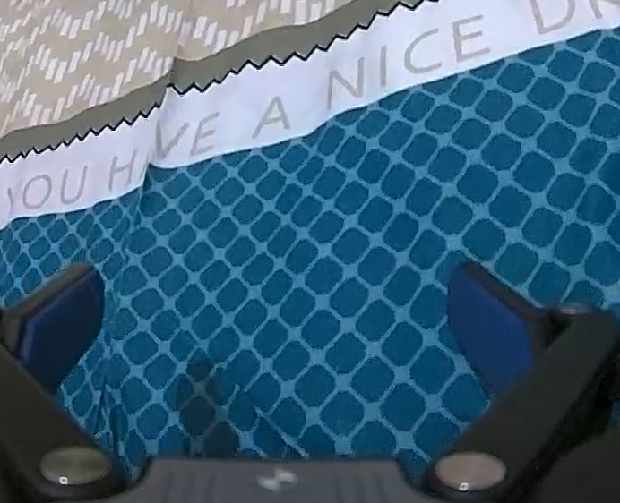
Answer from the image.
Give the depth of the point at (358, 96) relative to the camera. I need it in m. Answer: 0.227
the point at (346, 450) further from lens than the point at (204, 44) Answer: No.
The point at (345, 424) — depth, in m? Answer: 0.173
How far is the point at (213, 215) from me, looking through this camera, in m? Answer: 0.235
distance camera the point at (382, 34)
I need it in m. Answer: 0.235
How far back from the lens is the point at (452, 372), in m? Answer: 0.167
